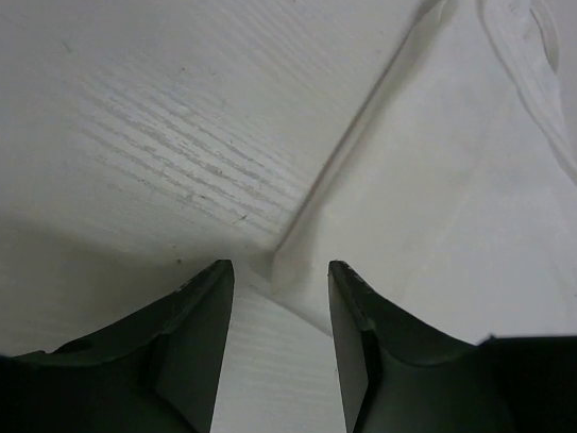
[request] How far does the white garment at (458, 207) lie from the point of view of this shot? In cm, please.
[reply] 23.4 cm
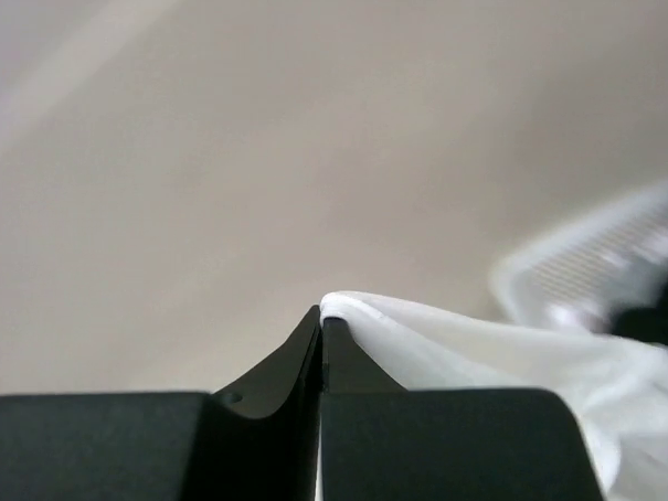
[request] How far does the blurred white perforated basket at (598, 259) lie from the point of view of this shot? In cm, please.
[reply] 50.1 cm
